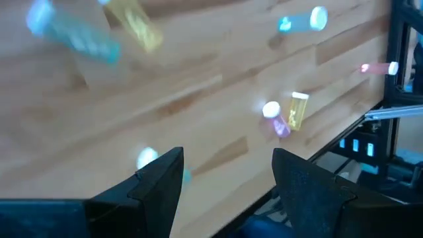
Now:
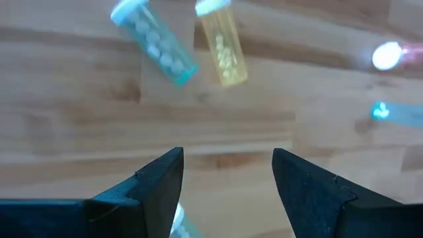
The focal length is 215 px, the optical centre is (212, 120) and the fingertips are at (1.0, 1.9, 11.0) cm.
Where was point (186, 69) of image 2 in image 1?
[112, 48]
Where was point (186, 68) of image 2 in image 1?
[112, 48]
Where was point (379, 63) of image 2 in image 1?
out of view
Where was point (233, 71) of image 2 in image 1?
[151, 37]
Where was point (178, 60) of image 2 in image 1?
[103, 45]
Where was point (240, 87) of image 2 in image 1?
[161, 48]
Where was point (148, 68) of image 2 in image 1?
[82, 59]
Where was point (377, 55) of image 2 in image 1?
out of view
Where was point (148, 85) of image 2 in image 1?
[88, 72]
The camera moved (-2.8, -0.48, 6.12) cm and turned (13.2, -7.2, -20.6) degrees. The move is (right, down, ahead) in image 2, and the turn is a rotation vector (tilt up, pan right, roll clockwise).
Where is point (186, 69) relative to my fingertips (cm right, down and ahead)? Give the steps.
In image 1: (112, 48)
Lens distortion: small
Without the rotation = (112, 48) rotated by (-13.2, 7.2, 20.6) degrees = (167, 78)
Parallax in x = 167 - 186 = -19 px
Pixels from centre = 167 - 212 = -45 px
Depth = (focal length * move right - pixels from centre * move ahead) / parallax = (215 * (-2.8) - (-45) * 6.12) / (-19) = (-602 - (-275.4)) / (-19) = -326.6 / (-19) = 17.2 cm
Right of the camera = (x - centre x) * depth / focal length = (186 - 212) * 17.2 / 215 = -2.1 cm
Down from the camera = (y - centre y) * depth / focal length = (69 - 120) * 17.2 / 215 = -4.1 cm
From the fingertips = (right, down, depth) - fingertips = (-2.1, -4.1, 17.2) - (1.0, 1.9, 11.0) = (-3.1, -6.0, 6.2) cm
Between the fingers? no
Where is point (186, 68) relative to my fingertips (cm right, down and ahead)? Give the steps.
In image 1: (112, 48)
Lens distortion: small
Without the rotation = (112, 48) rotated by (-13.2, 7.2, 20.6) degrees = (167, 78)
Parallax in x = 167 - 186 = -19 px
Pixels from centre = 167 - 212 = -45 px
Depth = (focal length * move right - pixels from centre * move ahead) / parallax = (215 * (-2.8) - (-45) * 6.12) / (-19) = (-602 - (-275.4)) / (-19) = -326.6 / (-19) = 17.2 cm
Right of the camera = (x - centre x) * depth / focal length = (186 - 212) * 17.2 / 215 = -2.1 cm
Down from the camera = (y - centre y) * depth / focal length = (68 - 120) * 17.2 / 215 = -4.2 cm
From the fingertips = (right, down, depth) - fingertips = (-2.1, -4.2, 17.2) - (1.0, 1.9, 11.0) = (-3.1, -6.1, 6.2) cm
Between the fingers? no
